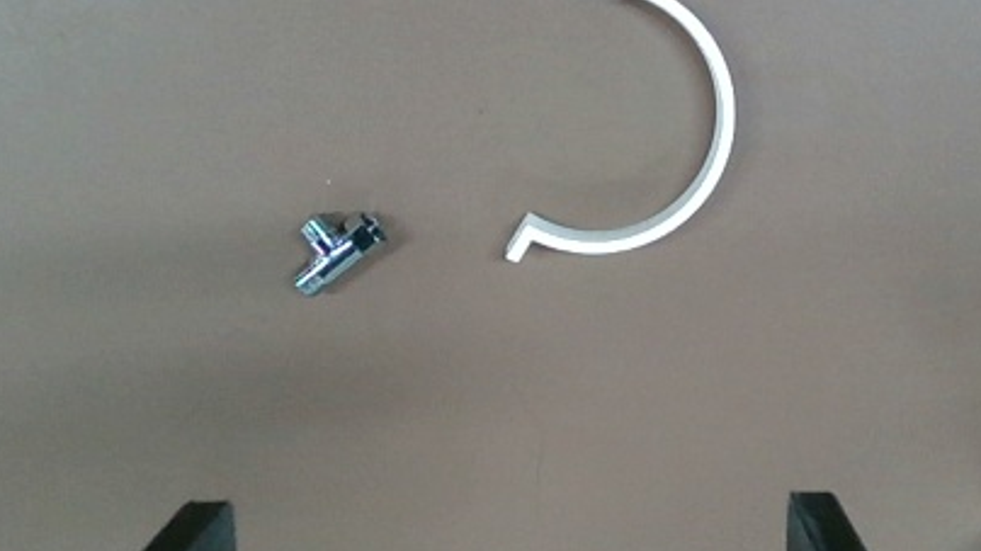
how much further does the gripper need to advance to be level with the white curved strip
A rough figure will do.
roughly 0.39 m

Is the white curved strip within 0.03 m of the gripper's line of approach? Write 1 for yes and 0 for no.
1

